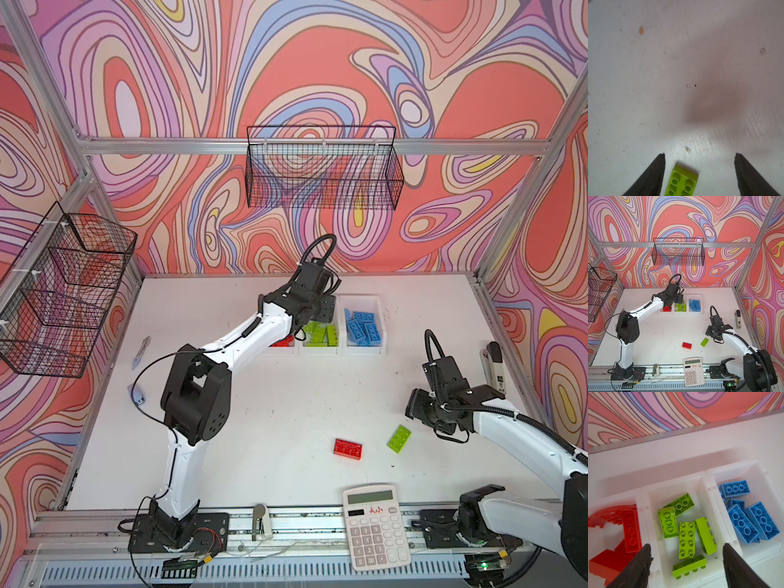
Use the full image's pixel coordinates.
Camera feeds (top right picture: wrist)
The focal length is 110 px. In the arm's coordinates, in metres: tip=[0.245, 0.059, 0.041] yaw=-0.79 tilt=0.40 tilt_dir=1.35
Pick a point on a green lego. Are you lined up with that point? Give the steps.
Green lego: at (683, 179)
Where the gripper would land: (703, 140)
Gap right in the picture ~ -0.021 m
Gap up in the picture ~ -0.041 m
Picture right, in the arm's axes = (cos(yaw), sin(yaw)) = (cos(-0.79), sin(-0.79)) = (0.704, -0.710)
Picture up, in the arm's axes = (-sin(yaw), cos(yaw)) = (0.710, 0.704)
Move = gap right * picture right + gap up * picture up = -0.021 * (0.704, -0.710) + (-0.041) * (0.710, 0.704) = (-0.044, -0.014) m
Target = tip + move = (0.245, 0.059) + (-0.044, -0.014) = (0.201, 0.045) m
Length of the move = sqrt((-0.044)**2 + (-0.014)**2) = 0.046 m
Lined up (within 0.02 m)? 0.046 >= 0.02, so no
